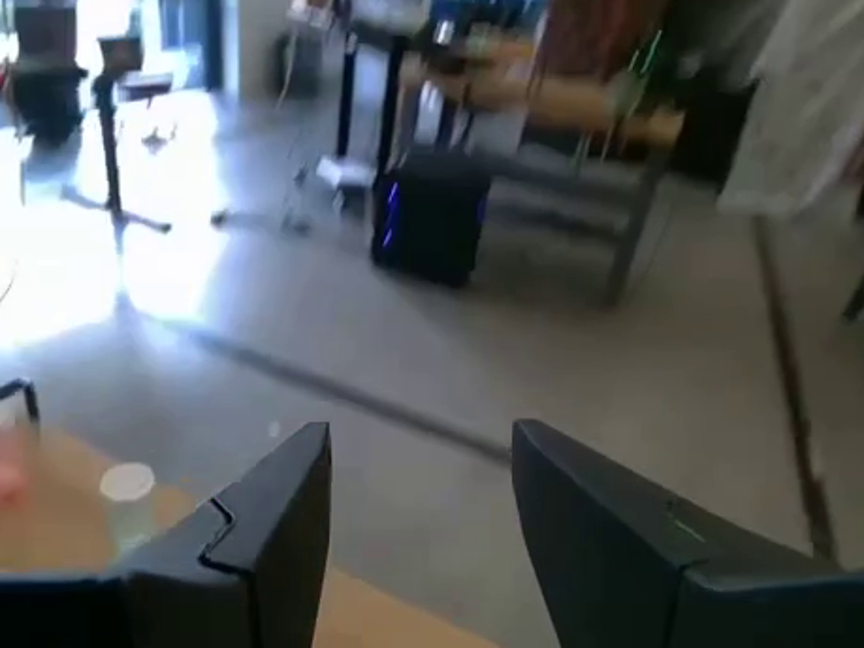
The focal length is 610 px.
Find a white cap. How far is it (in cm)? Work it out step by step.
Location: (128, 479)
Edge pixels: (100, 483), (153, 483)
Apparent size = 153 - 100 = 53 px
Real size ≈ 2.6 cm
Depth = focal length × real size / apparent size = 610 × 2.6 / 53 = 29.9 cm
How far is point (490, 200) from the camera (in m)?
3.080
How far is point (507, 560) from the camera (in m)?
1.628
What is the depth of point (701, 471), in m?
2.024
